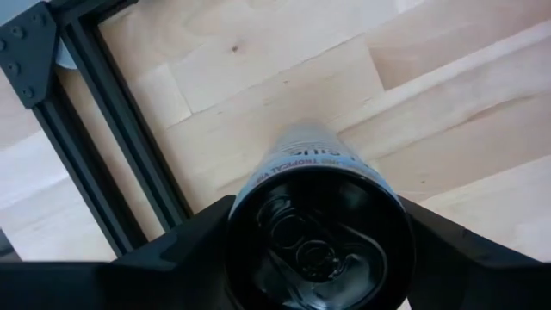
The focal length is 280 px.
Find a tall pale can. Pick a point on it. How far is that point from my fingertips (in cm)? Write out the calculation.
Where the fingertips would meet: at (303, 206), depth ≈ 11.0 cm
Tall pale can: at (318, 214), depth ≈ 8.2 cm
Ahead = object depth - fingertip depth = 8.2 - 11.0 = -2.8 cm
Right of the fingertips ≈ 0.2 cm
Down from the fingertips ≈ -0.2 cm
Total distance = sqrt(ahead^2 + right^2 + down^2) = sqrt((-2.8)^2 + 0.2^2 + (-0.2)^2) = 2.8 cm
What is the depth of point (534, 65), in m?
0.200
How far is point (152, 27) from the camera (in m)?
0.226
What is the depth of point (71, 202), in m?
0.261
